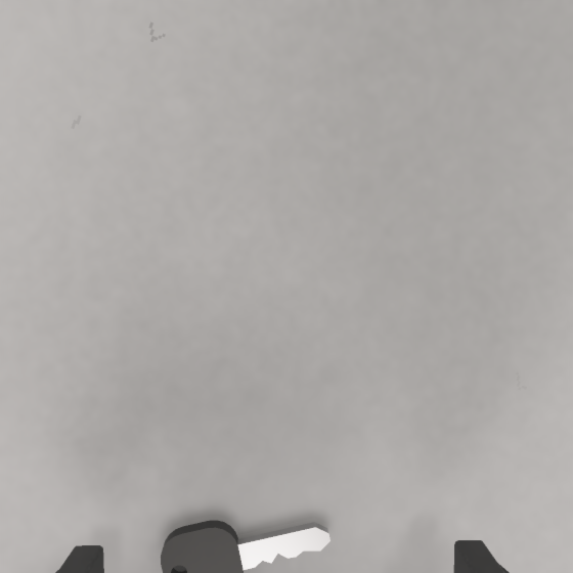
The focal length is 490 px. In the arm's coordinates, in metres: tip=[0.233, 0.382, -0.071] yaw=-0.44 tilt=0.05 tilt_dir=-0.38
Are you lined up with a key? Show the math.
Key: at (232, 552)
Where the gripper would land: (276, 517)
Gap right in the picture ≈ -0.011 m
Gap up in the picture ≈ -0.007 m
Picture right, in the arm's axes = (cos(yaw), sin(yaw)) = (cos(-0.44), sin(-0.44)) = (0.905, -0.426)
Picture up, in the arm's axes = (-sin(yaw), cos(yaw)) = (0.426, 0.905)
Move = gap right · picture right + gap up · picture up = -0.011 · (0.905, -0.426) + (-0.007) · (0.426, 0.905) = (-0.013, -0.002) m
Target = tip + move = (0.233, 0.382) + (-0.013, -0.002) = (0.220, 0.380) m
Length of the move = √((-0.013)² + (-0.002)²) = 0.013 m
Lined up (within 0.02 m)? 0.013 < 0.02, so yes
